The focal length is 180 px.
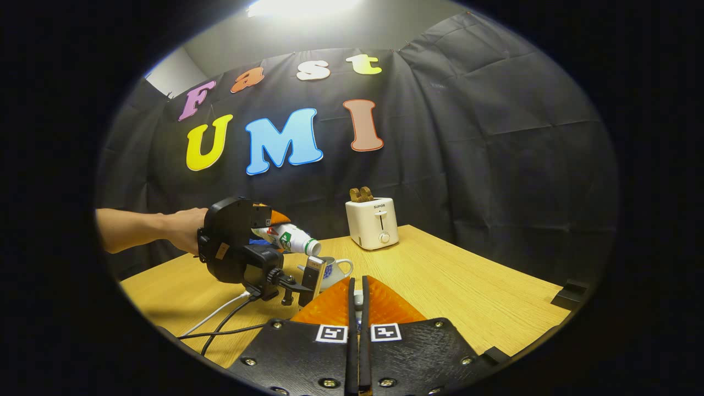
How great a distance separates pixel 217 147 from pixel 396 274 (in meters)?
0.938

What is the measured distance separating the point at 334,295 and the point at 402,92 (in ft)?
3.475

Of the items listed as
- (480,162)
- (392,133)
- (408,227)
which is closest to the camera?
(480,162)

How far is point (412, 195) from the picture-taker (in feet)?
2.526

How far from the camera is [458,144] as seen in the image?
571mm

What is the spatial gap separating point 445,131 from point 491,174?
29.9 cm

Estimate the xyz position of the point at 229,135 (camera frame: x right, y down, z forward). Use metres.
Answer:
(-0.623, -0.386, 0.658)

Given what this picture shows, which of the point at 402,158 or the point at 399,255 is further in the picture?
the point at 402,158

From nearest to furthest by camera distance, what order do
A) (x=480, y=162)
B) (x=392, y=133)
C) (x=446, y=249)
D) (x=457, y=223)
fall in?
(x=446, y=249), (x=480, y=162), (x=457, y=223), (x=392, y=133)

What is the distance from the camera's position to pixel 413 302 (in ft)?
0.680

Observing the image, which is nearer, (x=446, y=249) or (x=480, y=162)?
(x=446, y=249)

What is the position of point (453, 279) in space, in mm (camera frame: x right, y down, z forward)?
(171, 149, 237)

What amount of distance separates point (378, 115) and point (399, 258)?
0.765 metres

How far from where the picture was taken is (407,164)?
77.5 centimetres

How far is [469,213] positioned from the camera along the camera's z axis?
0.549 metres

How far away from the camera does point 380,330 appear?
0.195 feet

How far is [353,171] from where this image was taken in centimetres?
76.8

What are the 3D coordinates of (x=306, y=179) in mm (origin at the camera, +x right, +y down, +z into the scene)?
(-199, -115, 731)

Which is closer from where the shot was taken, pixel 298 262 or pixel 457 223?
pixel 298 262

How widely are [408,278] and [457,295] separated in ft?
0.372

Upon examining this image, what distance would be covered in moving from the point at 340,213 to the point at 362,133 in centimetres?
43.8

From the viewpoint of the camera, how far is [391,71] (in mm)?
801

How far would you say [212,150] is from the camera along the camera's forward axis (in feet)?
2.042
